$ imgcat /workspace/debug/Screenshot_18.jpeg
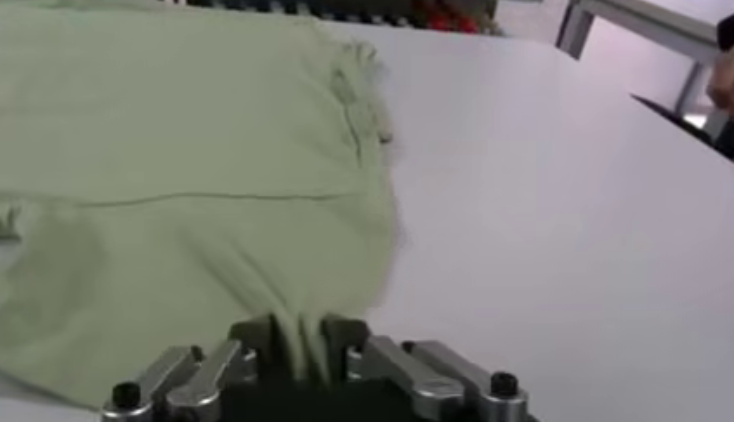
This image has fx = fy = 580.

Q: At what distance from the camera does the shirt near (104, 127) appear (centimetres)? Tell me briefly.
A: Approximately 36.4cm.
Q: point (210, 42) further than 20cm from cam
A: Yes.
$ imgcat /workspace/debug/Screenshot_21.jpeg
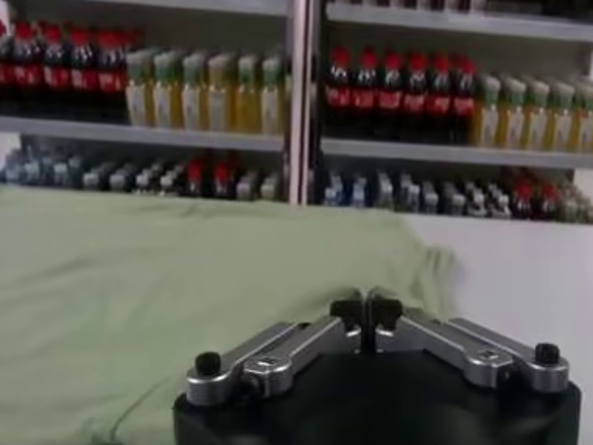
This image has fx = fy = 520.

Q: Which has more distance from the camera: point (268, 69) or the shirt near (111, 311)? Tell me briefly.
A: Point (268, 69) is deeper.
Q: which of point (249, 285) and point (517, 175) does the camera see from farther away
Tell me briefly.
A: Point (517, 175) lies farther out.
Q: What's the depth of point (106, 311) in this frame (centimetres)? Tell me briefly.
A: That's 43.3cm.
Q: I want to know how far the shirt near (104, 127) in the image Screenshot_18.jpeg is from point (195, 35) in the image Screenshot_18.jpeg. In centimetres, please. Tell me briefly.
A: Estimated: 19.2cm.
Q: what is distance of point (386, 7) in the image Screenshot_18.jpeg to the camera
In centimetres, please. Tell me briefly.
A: Close to 168.3cm.
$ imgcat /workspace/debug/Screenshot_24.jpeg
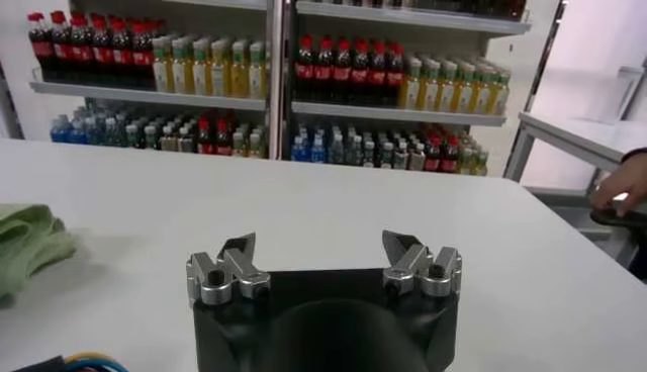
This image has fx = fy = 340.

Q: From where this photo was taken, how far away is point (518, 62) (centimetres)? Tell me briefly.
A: The depth is 139.2cm.
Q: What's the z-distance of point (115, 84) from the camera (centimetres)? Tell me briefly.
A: Its depth is about 129.0cm.
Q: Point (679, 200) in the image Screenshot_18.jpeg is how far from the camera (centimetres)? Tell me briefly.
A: The camera is 40.0cm from point (679, 200) in the image Screenshot_18.jpeg.
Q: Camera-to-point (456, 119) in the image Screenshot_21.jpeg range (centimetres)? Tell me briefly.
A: About 143.5cm.
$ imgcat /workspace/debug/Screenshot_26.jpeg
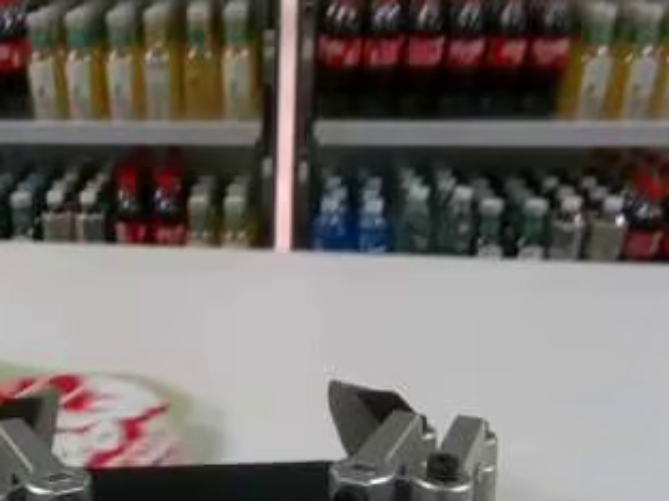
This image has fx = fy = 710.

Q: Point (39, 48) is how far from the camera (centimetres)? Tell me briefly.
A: Close to 126.5cm.
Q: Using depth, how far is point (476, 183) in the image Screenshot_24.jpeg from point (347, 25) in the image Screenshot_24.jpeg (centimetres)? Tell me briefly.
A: ~118.5cm
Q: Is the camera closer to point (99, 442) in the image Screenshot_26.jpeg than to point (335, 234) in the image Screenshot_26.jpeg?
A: Yes.
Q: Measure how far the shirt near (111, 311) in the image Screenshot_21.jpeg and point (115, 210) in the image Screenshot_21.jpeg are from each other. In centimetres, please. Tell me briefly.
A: It's about 24.8cm.
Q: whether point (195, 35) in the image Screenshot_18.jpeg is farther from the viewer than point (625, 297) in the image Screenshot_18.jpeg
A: Yes.
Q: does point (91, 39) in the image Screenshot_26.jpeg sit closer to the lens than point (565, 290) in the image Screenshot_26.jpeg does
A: No.
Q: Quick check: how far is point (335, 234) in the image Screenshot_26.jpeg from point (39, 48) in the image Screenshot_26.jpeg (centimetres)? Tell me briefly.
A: Straight line: 65.6cm.
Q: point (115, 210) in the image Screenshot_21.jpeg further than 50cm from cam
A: Yes.
